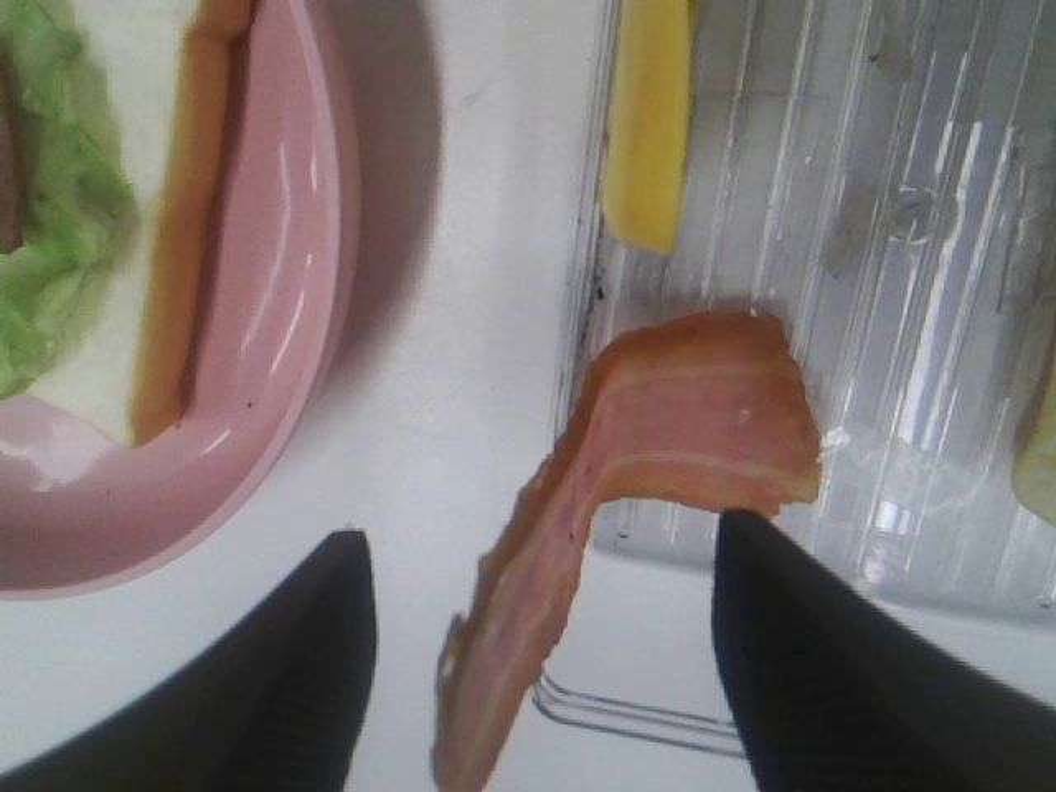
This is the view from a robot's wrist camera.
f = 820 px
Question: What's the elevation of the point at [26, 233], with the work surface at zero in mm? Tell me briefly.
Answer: It's 29 millimetres up.

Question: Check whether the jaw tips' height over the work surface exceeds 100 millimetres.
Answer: nope

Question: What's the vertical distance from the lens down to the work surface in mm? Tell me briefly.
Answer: The camera is at 183 millimetres.

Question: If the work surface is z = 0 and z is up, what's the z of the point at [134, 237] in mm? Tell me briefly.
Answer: Its height is 24 millimetres.

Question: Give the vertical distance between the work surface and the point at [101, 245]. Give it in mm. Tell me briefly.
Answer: It's 27 millimetres up.

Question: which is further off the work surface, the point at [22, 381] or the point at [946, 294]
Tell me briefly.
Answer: The point at [22, 381] is higher.

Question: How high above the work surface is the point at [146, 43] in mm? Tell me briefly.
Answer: Its height is 23 millimetres.

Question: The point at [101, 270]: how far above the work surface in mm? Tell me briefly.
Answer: It's 25 millimetres up.

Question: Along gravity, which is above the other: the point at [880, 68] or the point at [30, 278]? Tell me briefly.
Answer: The point at [30, 278] is higher.

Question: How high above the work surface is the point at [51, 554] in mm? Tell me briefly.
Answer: It's 22 millimetres up.

